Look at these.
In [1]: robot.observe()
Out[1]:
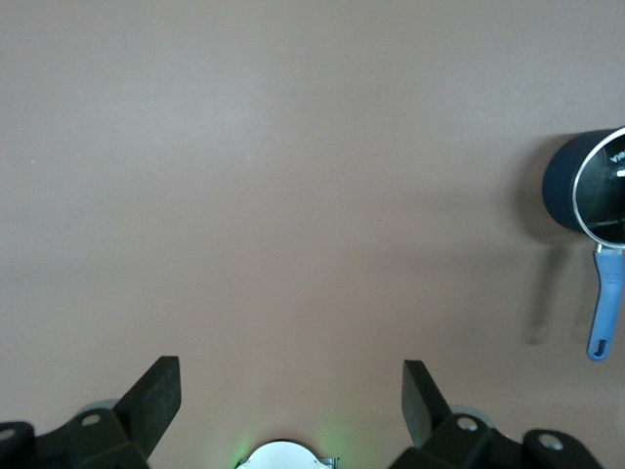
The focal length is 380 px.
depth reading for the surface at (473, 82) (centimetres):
56.8
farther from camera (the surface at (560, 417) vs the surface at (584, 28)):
surface at (560, 417)
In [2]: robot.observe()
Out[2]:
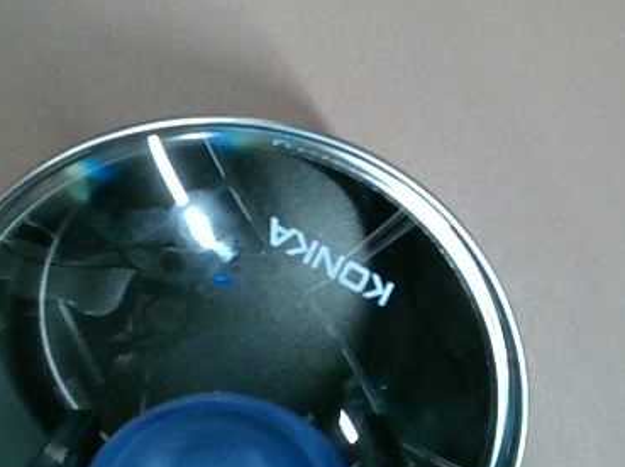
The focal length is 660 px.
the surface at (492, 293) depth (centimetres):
17.7
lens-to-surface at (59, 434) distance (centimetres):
13.9
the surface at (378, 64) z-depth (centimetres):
25.0
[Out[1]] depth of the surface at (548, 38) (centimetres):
55.3
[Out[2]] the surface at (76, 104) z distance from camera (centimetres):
24.0
